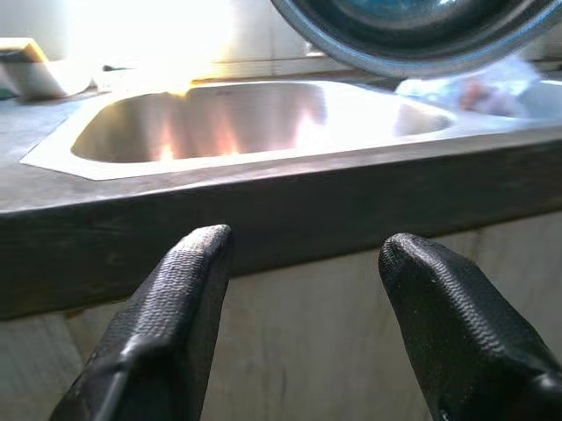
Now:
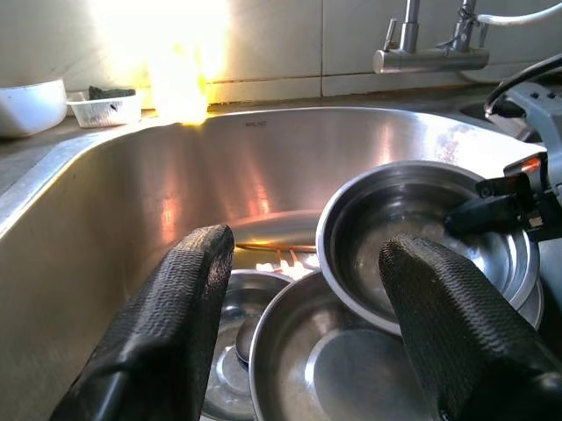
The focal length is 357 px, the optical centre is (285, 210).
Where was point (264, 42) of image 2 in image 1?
[230, 35]
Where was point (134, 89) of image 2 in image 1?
[136, 68]
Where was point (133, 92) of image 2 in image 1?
[134, 69]
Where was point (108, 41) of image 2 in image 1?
[117, 33]
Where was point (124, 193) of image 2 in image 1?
[132, 134]
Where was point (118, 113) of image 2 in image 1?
[127, 82]
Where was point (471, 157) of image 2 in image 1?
[362, 111]
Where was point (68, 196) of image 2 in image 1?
[102, 126]
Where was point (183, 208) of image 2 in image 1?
[171, 151]
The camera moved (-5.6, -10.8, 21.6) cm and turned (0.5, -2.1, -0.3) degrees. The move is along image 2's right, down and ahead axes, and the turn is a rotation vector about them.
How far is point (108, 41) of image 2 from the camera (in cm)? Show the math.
Match in image 1: (117, 33)
Lens distortion: small
Without the rotation = (117, 33) rotated by (-0.5, 2.1, 0.3) degrees = (134, 39)
Disparity in x = 134 - 108 = 26 px
Pixels from centre = 134 - 285 = -151 px
Depth = (focal length * move right - pixels from centre * move ahead) / disparity = (357 * (-5.6) - (-151) * 21.6) / 26 = (-1999.2 - (-3261.6)) / 26 = 1262.4 / 26 = 48.6 cm
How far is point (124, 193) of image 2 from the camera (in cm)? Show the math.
Match in image 1: (132, 134)
Lens distortion: small
Without the rotation = (132, 134) rotated by (-0.5, 2.1, 0.3) degrees = (148, 138)
Disparity in y = 138 - 193 = -55 px
Pixels from centre = 138 - 210 = -72 px
Depth = (focal length * move down - pixels from centre * move ahead) / disparity = (357 * (-10.8) - (-72) * 21.6) / (-55) = (-3855.6 - (-1555.2)) / (-55) = -2300.4 / (-55) = 41.8 cm
